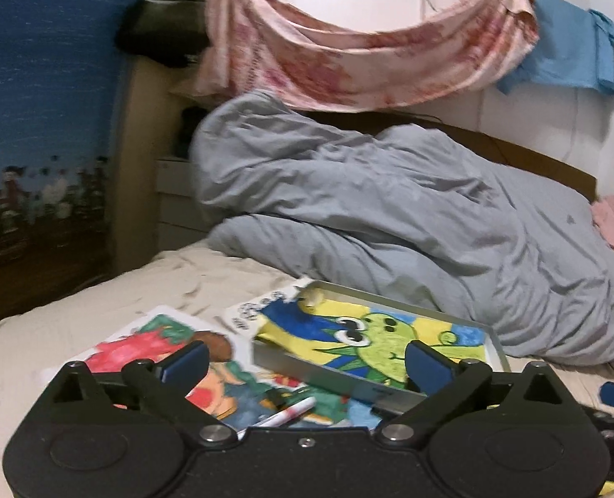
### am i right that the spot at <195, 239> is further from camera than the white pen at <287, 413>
yes

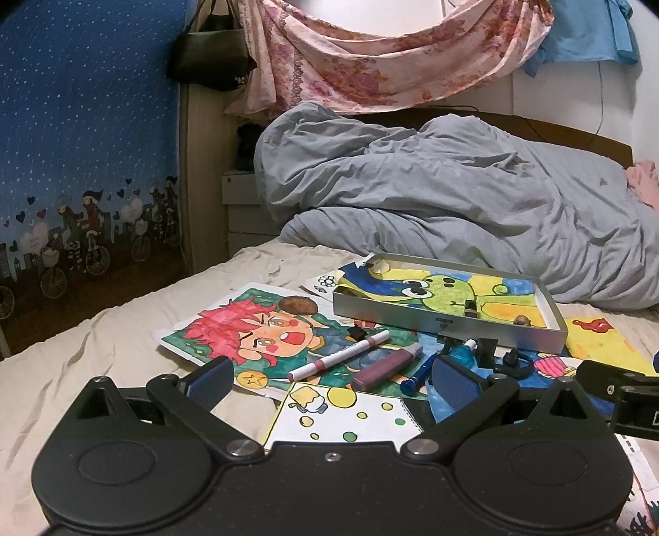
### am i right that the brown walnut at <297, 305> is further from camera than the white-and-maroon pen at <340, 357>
yes

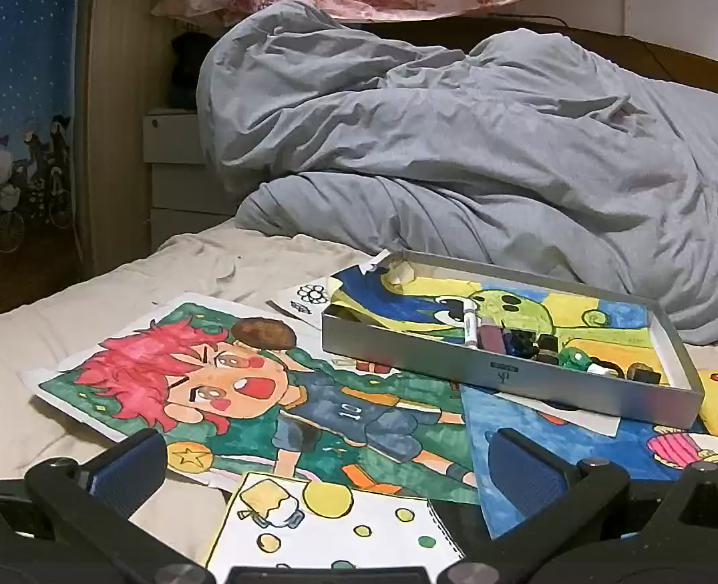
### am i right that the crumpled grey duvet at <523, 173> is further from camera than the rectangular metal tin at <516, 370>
yes

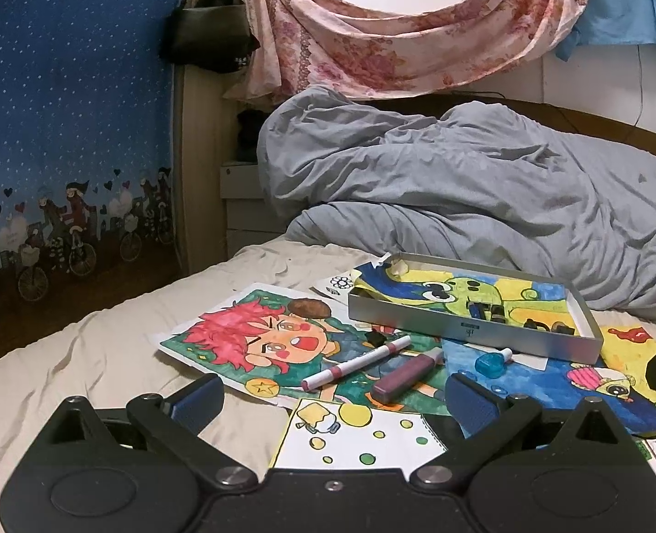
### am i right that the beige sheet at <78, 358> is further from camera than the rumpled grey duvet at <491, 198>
no

